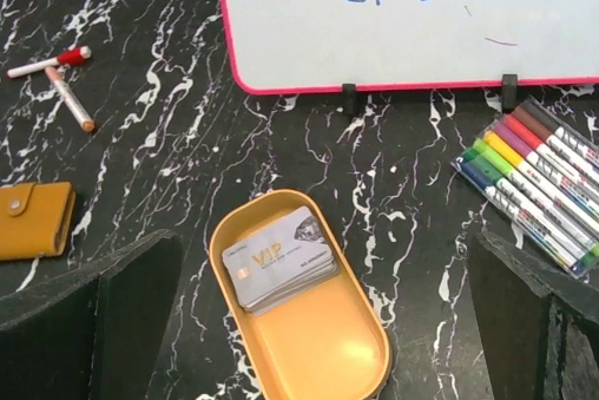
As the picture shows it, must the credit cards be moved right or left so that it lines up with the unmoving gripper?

Right

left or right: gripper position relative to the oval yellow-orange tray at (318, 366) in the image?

Right

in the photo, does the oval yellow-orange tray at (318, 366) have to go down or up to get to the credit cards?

Up

